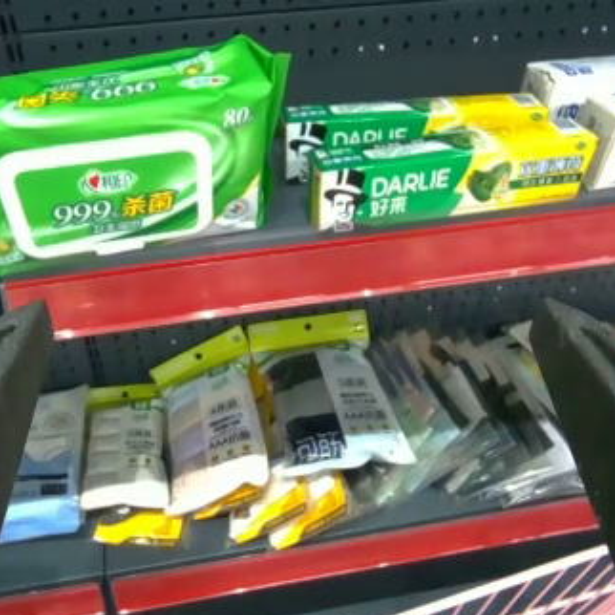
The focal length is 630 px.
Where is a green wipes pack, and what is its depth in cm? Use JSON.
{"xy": [100, 159], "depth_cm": 34.5}
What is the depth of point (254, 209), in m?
0.403
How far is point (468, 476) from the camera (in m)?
1.005
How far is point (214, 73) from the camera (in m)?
0.355
